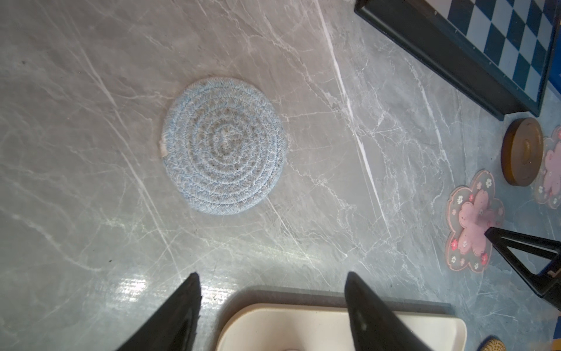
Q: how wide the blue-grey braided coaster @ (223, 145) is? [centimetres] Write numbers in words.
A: ten centimetres
